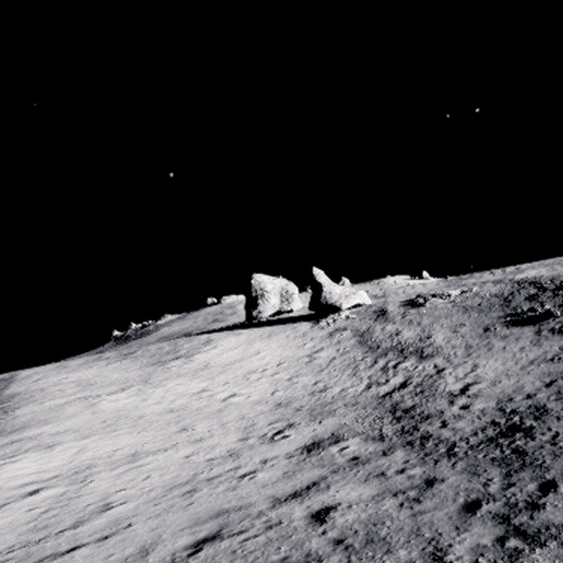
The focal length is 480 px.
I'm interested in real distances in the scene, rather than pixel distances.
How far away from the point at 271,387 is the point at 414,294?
29708 mm

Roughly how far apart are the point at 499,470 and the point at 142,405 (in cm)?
2461

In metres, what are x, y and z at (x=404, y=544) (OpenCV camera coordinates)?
(2.09, 4.50, 7.78)

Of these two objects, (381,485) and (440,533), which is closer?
(440,533)

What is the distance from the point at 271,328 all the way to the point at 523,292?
2613cm

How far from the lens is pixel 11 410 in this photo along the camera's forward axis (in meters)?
32.9

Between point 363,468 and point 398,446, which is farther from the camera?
point 398,446

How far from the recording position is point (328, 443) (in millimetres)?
18329

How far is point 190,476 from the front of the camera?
1594 centimetres

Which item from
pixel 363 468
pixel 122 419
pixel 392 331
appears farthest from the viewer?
pixel 392 331

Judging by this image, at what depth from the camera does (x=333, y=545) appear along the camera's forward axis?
830cm

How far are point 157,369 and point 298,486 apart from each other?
3136cm

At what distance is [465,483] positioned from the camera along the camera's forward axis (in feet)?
34.7

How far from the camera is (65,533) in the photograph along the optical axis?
11686mm

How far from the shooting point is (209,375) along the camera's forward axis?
38.3m

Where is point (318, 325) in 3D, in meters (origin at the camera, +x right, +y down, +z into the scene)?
(3.99, 5.06, 51.11)

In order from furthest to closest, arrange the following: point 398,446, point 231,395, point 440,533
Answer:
point 231,395
point 398,446
point 440,533

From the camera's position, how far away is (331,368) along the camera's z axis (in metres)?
36.0

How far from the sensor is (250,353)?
1763 inches

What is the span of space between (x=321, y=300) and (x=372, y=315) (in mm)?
6649

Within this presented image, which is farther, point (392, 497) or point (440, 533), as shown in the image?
point (392, 497)

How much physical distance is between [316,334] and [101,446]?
92.0 ft

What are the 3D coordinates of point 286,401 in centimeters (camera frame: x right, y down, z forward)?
(35, 752, 2906)
